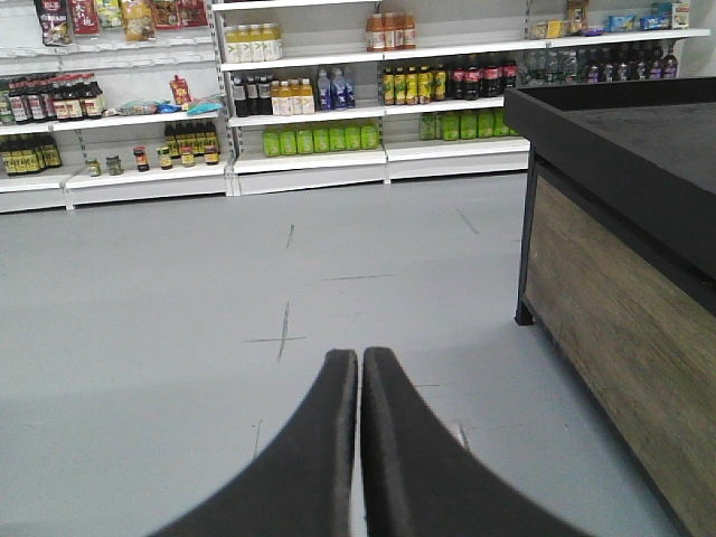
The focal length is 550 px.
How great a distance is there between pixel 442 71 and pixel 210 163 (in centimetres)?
147.7

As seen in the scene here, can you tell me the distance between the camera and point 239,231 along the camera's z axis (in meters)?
2.760

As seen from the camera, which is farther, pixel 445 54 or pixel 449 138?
pixel 449 138

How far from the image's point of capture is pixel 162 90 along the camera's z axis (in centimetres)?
342.4

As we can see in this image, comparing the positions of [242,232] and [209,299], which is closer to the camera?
[209,299]

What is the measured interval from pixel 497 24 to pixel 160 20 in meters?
1.984

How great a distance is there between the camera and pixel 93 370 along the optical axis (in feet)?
5.747

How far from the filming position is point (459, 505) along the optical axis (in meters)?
0.065

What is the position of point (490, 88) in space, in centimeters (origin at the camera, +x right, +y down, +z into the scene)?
(80.3, -96.3, 327.5)

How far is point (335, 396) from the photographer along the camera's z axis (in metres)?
0.094

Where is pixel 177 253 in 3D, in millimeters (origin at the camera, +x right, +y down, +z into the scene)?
(-810, 7, 2548)

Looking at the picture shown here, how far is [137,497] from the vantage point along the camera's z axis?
1.287 metres

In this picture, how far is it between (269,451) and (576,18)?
12.171 feet

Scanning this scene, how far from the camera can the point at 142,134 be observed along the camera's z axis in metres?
3.479

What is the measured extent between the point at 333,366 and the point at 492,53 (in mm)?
3579

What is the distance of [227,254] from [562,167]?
1632 mm

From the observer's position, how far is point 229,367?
1722 mm

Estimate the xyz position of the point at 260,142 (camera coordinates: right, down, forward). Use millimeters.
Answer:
(-604, -702, 3556)

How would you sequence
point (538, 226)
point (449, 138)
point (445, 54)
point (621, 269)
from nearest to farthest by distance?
point (621, 269), point (538, 226), point (445, 54), point (449, 138)

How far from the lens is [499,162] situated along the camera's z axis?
3.292 metres

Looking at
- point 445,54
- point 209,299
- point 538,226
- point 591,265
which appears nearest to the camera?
point 591,265

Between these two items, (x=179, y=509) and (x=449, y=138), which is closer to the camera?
(x=179, y=509)

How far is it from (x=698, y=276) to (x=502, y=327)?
3.290 feet
